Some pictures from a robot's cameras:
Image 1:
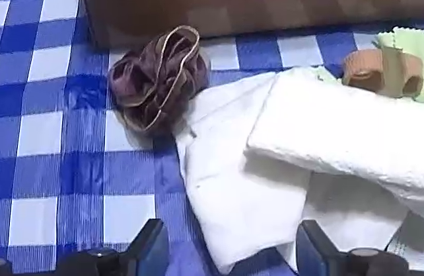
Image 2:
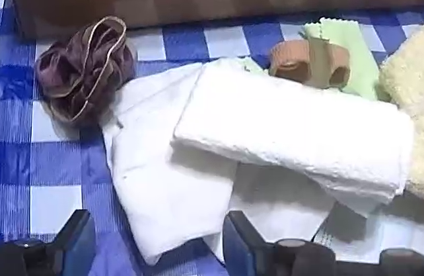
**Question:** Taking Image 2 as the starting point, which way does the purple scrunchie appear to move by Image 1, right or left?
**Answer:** right

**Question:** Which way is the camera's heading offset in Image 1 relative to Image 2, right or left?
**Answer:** left

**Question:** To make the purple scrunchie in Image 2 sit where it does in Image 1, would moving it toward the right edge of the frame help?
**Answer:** yes

